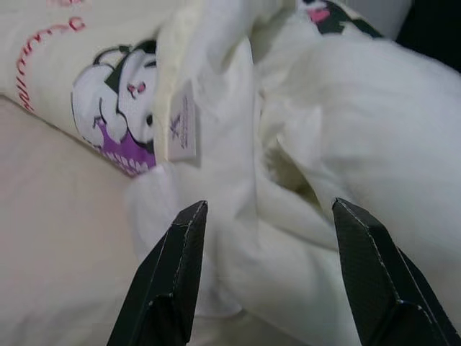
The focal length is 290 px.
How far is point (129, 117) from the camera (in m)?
0.248
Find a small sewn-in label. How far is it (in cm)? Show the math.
Position in the image: (181, 126)
Opposite edges: (181, 89), (181, 159)
Size in the image = 159 - 89 = 70 px
True size: about 4.3 cm
Distance from the camera = focal length * true size / size in the image = 290 * 4.3 / 70 = 17.8 cm
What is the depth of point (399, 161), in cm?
12.9
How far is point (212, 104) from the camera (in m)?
0.181
